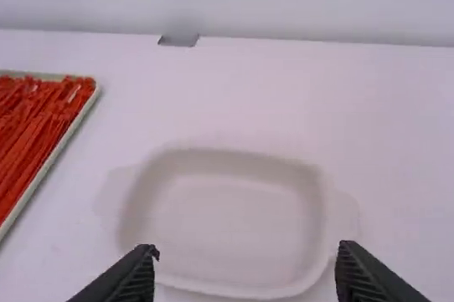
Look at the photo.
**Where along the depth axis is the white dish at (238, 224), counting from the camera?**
325 mm.

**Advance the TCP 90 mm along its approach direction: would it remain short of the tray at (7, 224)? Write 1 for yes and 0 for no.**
1

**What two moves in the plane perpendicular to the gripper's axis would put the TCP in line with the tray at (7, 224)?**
Left by 242 mm, down by 146 mm.

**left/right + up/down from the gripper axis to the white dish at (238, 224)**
Left by 9 mm, down by 143 mm.

